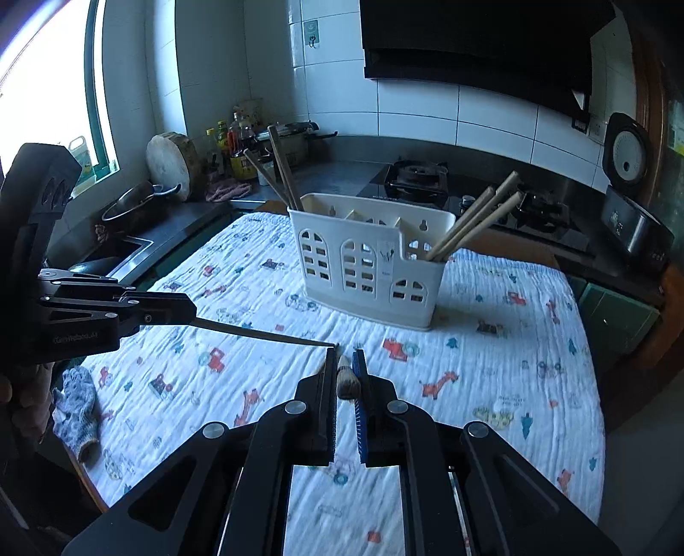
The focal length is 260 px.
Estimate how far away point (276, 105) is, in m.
1.020
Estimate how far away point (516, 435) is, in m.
0.205
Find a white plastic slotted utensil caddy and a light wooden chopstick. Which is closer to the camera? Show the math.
White plastic slotted utensil caddy: pixel (362, 249), depth ≈ 28.8 cm
Light wooden chopstick: pixel (281, 159), depth ≈ 25.8 cm
Depths: 25.8 < 28.8
Closer to the camera: light wooden chopstick
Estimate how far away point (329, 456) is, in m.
0.067
